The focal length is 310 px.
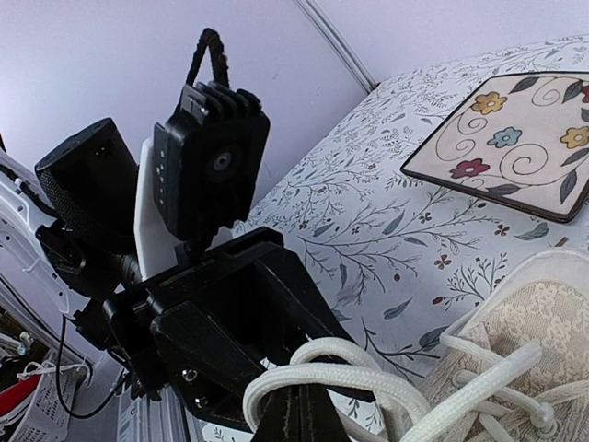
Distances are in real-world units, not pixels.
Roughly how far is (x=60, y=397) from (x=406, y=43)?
3.115 ft

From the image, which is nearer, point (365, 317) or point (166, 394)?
point (365, 317)

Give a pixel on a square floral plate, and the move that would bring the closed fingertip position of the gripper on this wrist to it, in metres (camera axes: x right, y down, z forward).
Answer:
(515, 138), offset (0.213, -0.131, 0.154)

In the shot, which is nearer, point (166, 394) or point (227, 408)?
point (227, 408)

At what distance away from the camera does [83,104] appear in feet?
1.731

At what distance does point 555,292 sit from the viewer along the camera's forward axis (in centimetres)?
10.6

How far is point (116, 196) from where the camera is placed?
159mm

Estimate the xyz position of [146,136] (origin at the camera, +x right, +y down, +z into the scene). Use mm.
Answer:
(-315, -174, 598)

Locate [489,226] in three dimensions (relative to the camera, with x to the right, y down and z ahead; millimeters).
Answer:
(155, 6, 219)

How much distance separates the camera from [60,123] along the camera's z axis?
513 mm

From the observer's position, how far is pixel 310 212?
45.8 cm

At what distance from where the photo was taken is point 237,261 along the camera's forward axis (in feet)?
0.477

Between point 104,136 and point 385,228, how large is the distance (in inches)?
10.34

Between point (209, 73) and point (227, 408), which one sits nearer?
point (227, 408)

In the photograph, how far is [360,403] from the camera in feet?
0.610

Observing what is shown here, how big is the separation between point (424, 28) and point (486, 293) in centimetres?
56.3

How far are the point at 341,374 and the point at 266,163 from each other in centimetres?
67.8

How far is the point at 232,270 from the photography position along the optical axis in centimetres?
13.9
